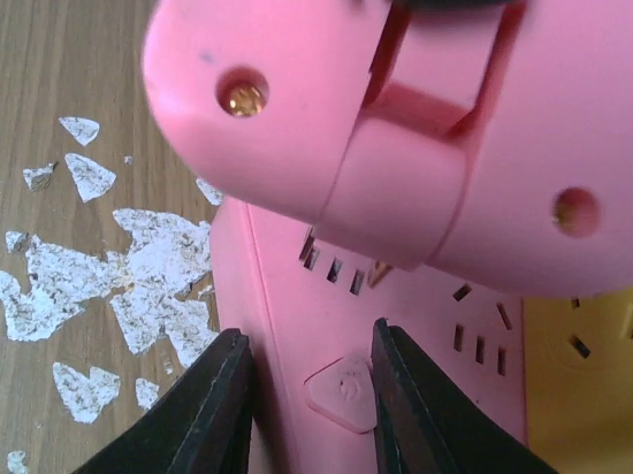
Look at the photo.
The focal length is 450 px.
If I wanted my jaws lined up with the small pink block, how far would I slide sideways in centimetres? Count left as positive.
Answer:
-0.5
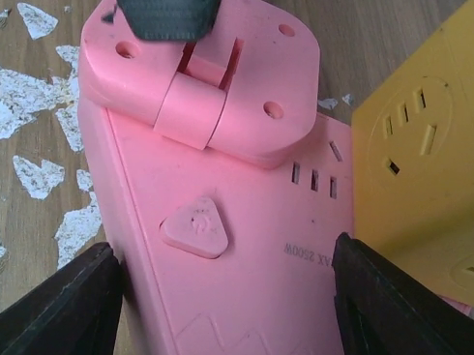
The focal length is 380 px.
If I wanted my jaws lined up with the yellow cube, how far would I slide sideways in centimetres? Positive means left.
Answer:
-5.1
